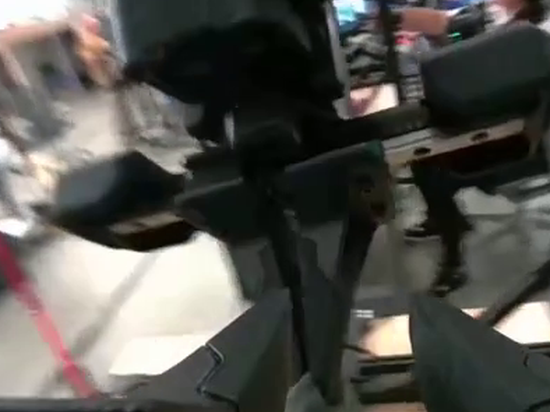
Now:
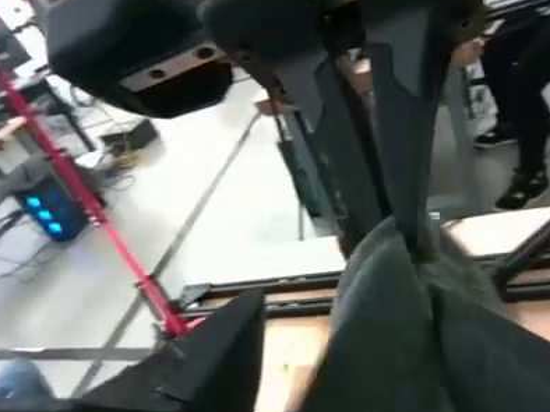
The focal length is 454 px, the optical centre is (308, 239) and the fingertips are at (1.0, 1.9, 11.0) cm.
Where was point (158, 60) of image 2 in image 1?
[141, 215]
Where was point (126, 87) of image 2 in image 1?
[114, 231]
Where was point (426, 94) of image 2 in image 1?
[344, 269]
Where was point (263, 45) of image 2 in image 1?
[223, 230]
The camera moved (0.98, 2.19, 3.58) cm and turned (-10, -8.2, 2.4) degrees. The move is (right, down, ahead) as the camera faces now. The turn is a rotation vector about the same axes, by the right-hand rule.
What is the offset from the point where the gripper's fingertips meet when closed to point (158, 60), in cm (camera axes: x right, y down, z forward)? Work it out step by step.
In image 1: (141, 215)
Lens distortion: small
Without the rotation = (141, 215) rotated by (10, 8.2, -2.4) degrees = (206, 142)
Parallax in y = 142 - 60 = 82 px
Pixels from centre = 142 - 239 = -97 px
Depth = (focal length * move down - pixels from centre * move ahead) / parallax = (454 * 2.19 - (-97) * 3.58) / 82 = (994.26 - (-347.26)) / 82 = 1341.52 / 82 = 16.4 cm
Right of the camera = (x - centre x) * depth / focal length = (158 - 308) * 16.4 / 454 = -5.4 cm
Down from the camera = (y - centre y) * depth / focal length = (60 - 239) * 16.4 / 454 = -6.5 cm
Offset = (right, down, depth) - fingertips = (-5.4, -6.5, 16.4) - (1.0, 1.9, 11.0) = (-6.4, -8.4, 5.4) cm
Would closing now pinch that exact spot? no
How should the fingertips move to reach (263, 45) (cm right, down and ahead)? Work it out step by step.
In image 1: (223, 230)
Lens distortion: small
Without the rotation = (223, 230) rotated by (10, 8.2, -2.4) degrees = (286, 153)
Parallax in y = 153 - 45 = 108 px
Pixels from centre = 153 - 239 = -86 px
Depth = (focal length * move down - pixels from centre * move ahead) / parallax = (454 * 2.19 - (-86) * 3.58) / 108 = (994.26 - (-307.88)) / 108 = 1302.14 / 108 = 12.1 cm
Right of the camera = (x - centre x) * depth / focal length = (263 - 308) * 12.1 / 454 = -1.2 cm
Down from the camera = (y - centre y) * depth / focal length = (45 - 239) * 12.1 / 454 = -5.2 cm
Offset = (right, down, depth) - fingertips = (-1.2, -5.2, 12.1) - (1.0, 1.9, 11.0) = (-2.2, -7.1, 1.1) cm
Would closing now pinch that exact spot? no
